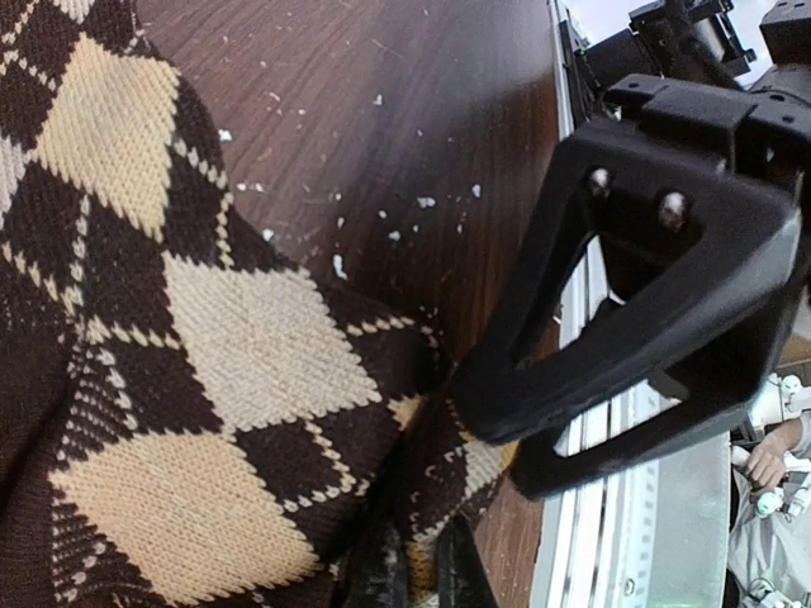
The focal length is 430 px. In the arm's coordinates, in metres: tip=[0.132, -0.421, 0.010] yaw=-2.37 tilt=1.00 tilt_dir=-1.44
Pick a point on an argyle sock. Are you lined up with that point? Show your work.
Argyle sock: at (189, 356)
Spot straight below the gripper: (421, 533)
Offset right in the picture ≈ -0.056 m
Offset up in the picture ≈ 0.036 m
Picture right, in the arm's axes = (cos(yaw), sin(yaw)) = (cos(-2.37), sin(-2.37)) = (-0.717, -0.697)
Picture up, in the arm's axes = (-sin(yaw), cos(yaw)) = (0.697, -0.717)
Move = offset right · picture right + offset up · picture up = -0.056 · (-0.717, -0.697) + 0.036 · (0.697, -0.717) = (0.065, 0.013) m
New position = tip + move = (0.132, -0.421) + (0.065, 0.013) = (0.197, -0.408) m
Length of the move = √(0.065² + 0.013²) = 0.066 m
Lined up (within 0.02 m)? 0.066 ≥ 0.02, so no
